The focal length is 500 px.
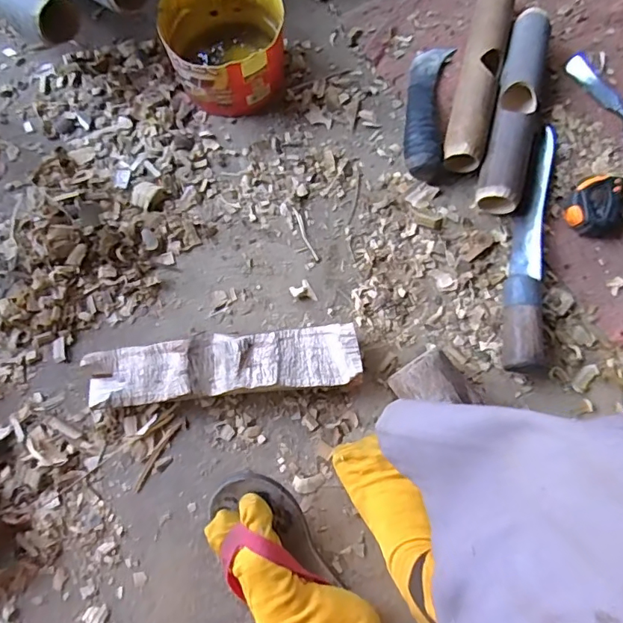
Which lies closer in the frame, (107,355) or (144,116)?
(107,355)

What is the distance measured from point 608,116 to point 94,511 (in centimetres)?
79.8

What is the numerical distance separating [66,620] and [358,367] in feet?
1.37

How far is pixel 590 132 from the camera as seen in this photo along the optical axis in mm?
661

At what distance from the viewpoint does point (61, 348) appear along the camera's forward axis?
0.59 m

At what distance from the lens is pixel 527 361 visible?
1.792ft

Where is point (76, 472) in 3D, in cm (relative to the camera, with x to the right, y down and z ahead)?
(-26.9, 18.4, 55.8)

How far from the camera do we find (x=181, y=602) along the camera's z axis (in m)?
0.53

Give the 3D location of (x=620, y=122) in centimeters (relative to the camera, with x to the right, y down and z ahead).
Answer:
(39.4, -24.2, 65.3)

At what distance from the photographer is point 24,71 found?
67.4cm

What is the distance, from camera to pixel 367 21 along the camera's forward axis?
70.5 centimetres

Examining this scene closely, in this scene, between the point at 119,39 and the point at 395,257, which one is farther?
the point at 119,39

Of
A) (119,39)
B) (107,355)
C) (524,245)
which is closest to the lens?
(107,355)

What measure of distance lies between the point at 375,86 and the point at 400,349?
1.203ft

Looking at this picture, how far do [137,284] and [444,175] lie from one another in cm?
41.4

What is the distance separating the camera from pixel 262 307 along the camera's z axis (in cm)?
61.3

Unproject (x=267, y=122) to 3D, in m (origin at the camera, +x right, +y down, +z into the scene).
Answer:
(-0.061, -0.255, 0.668)

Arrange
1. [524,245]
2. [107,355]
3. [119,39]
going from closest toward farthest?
[107,355] → [524,245] → [119,39]

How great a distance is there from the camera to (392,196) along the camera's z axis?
2.121 feet

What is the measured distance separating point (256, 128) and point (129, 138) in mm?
169

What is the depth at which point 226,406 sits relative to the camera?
58.5 cm

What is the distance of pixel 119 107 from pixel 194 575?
59.4 centimetres

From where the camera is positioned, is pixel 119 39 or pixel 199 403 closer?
pixel 199 403
